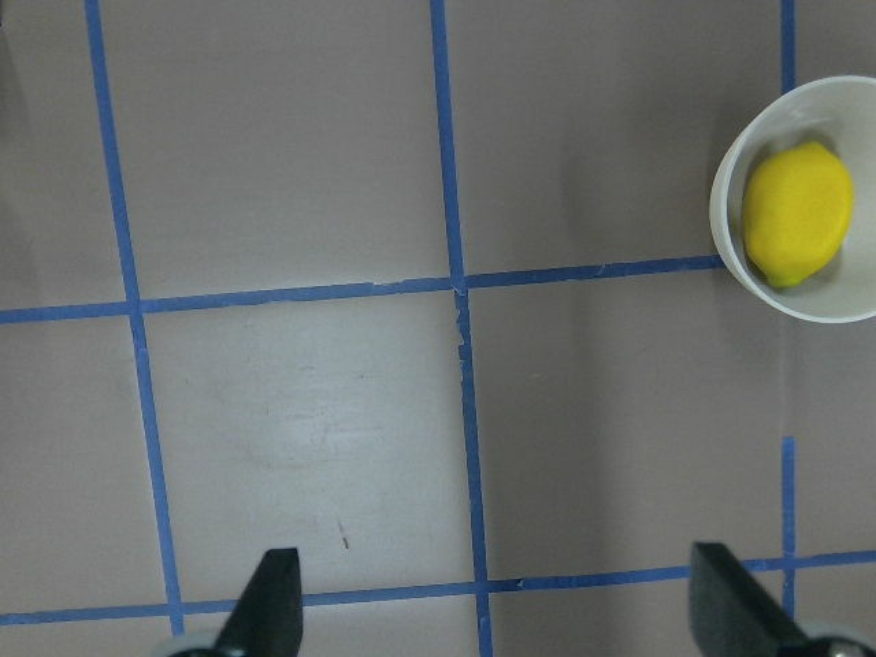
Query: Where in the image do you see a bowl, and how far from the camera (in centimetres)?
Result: [728, 240], 40.7 centimetres
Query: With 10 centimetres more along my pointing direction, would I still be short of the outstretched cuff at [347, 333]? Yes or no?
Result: not in view
